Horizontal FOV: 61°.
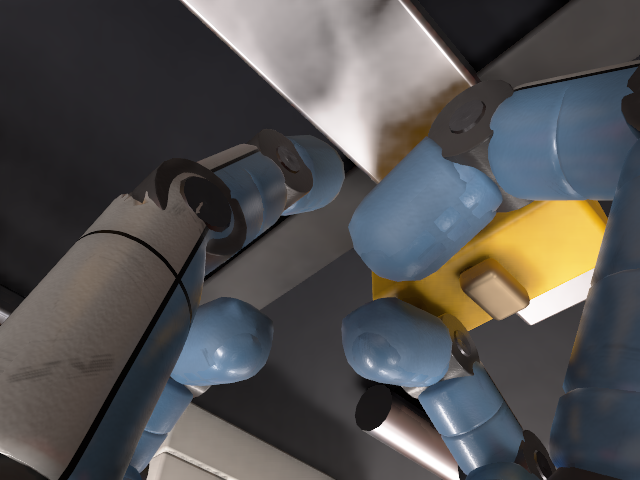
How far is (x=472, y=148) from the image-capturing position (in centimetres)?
8.3

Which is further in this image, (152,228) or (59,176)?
(59,176)

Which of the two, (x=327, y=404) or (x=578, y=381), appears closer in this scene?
(x=578, y=381)

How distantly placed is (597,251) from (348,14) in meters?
0.079

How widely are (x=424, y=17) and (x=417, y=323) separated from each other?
0.073 metres

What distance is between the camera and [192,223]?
7.7 centimetres

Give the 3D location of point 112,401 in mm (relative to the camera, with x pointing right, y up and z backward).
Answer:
(-21, -16, -54)

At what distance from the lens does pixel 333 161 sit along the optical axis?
0.128 meters

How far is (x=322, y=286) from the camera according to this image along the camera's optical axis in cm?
20.8

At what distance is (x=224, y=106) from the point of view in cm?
16.0

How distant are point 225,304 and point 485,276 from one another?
0.057 m

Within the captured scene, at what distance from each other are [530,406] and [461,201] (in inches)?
7.99

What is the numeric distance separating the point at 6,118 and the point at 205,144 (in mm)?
61

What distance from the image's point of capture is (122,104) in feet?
0.529

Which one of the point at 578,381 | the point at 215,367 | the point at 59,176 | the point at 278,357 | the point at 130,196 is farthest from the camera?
the point at 278,357

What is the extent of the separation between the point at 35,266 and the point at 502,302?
0.173m

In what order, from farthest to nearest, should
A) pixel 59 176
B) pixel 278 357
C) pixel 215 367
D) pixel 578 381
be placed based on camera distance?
pixel 278 357
pixel 59 176
pixel 215 367
pixel 578 381

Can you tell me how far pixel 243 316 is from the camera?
114 millimetres

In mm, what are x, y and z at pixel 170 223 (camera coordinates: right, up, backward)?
(-20, 2, -74)

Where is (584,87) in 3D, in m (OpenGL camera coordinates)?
(0.035, 0.020, -0.072)

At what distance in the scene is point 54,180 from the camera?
18.1 centimetres

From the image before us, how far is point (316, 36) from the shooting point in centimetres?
13.2

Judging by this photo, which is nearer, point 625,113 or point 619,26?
point 625,113
